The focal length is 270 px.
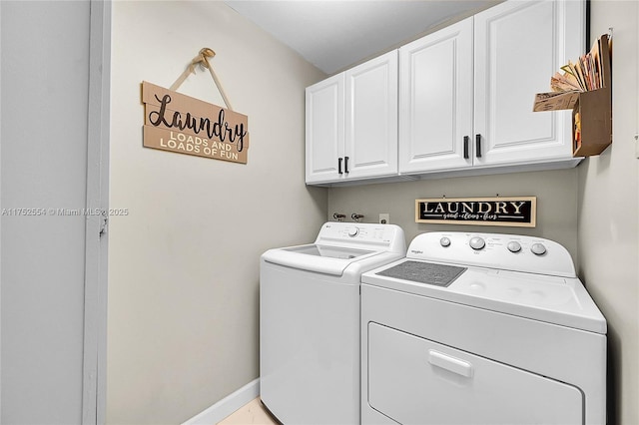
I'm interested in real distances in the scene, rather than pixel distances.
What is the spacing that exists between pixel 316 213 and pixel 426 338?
4.74 feet

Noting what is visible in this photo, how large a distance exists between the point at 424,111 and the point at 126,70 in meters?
1.56

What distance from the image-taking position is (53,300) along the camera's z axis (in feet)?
1.27

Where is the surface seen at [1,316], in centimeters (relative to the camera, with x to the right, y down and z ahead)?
(-39, 13, 33)

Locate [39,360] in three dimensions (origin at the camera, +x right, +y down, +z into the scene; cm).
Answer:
(-39, 21, 37)

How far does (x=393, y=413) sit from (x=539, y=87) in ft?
5.24

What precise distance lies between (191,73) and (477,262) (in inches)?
73.6

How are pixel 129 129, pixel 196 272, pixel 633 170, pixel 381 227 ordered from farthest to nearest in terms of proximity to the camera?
1. pixel 381 227
2. pixel 196 272
3. pixel 129 129
4. pixel 633 170

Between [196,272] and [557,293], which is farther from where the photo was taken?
[196,272]

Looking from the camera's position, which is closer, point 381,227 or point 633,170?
point 633,170

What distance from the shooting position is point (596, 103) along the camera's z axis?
83 cm

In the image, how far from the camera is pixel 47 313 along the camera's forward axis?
0.38 metres

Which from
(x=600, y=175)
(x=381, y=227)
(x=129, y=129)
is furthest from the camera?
(x=381, y=227)

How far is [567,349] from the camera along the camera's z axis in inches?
31.6

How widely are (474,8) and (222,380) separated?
2789 millimetres

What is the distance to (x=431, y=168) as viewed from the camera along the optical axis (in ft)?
5.14

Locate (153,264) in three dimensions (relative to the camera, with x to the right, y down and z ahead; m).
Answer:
(-0.83, 0.26, 1.35)

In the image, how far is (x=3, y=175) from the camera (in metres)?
0.33

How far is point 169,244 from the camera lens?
141 centimetres

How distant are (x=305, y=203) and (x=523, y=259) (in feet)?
4.83

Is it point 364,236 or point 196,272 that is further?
point 364,236

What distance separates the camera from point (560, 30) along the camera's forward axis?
3.92 ft

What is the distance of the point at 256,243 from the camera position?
6.04 ft
